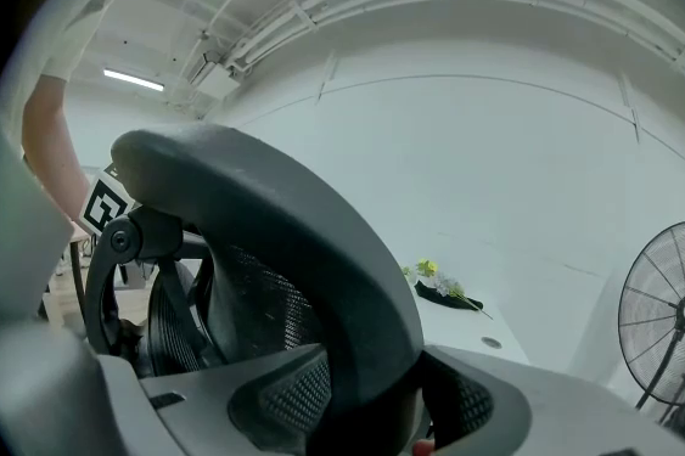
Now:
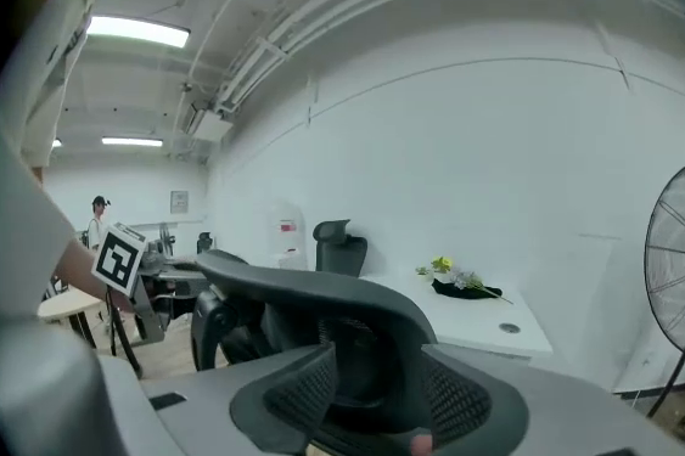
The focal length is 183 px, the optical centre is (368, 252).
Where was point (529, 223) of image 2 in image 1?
[520, 243]
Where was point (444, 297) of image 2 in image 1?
[427, 301]
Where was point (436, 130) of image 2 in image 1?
[448, 134]
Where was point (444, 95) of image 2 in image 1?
[464, 102]
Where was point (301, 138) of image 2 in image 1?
[307, 111]
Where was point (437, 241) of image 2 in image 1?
[426, 243]
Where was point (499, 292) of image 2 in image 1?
[480, 305]
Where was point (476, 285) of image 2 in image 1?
[458, 294]
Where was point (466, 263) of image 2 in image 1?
[450, 270]
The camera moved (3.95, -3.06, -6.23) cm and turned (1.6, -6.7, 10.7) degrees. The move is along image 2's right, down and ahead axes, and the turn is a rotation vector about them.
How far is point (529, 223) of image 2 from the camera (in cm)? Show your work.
Match in image 1: (520, 243)
Lens distortion: too large to triangulate
Depth by eye ≈ 85.7 cm
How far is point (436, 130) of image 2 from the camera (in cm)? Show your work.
Match in image 1: (448, 134)
Lens distortion: too large to triangulate
Depth by eye ≈ 108.7 cm
